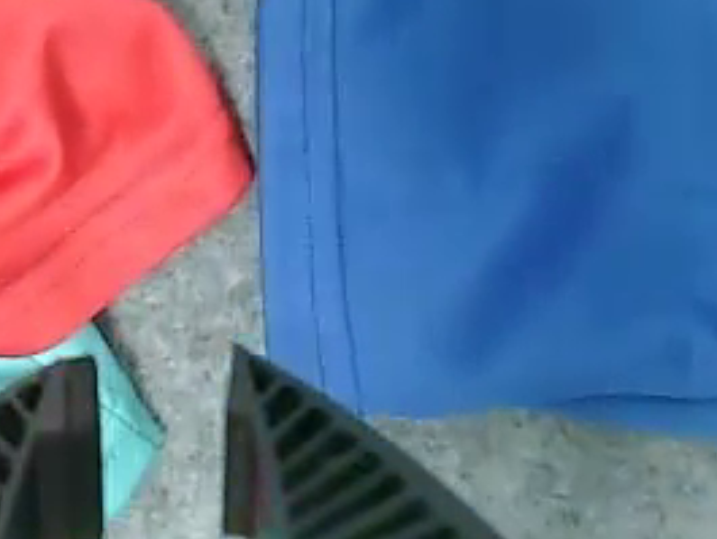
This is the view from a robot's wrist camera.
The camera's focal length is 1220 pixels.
Q1. depth of the spot at pixel <139, 155>
[inches] Return JSON.
A1. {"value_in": 10.6}

Q2. Tell me how far it is between the spot at pixel <74, 288> and the spot at pixel <139, 155>. [inches] Return JSON.
A2. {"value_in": 1.3}

Q3. Along the viewing direction, how far away is the spot at pixel <1, 39> (inches)? Return JSON.
A3. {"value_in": 9.8}

Q4. depth of the spot at pixel <428, 226>
[inches] Return JSON.
A4. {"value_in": 10.9}

Q5. Quick one: depth of the spot at pixel <128, 250> (inches)? Return JSON.
A5. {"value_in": 10.7}

Q6. Compute the depth of the spot at pixel <25, 204> in camera coordinates. [inches] Return JSON.
A6. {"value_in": 10.0}

Q7. Let me know whether the spot at pixel <74, 288> is farther from the camera than 7 inches. Return JSON.
A7. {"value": true}

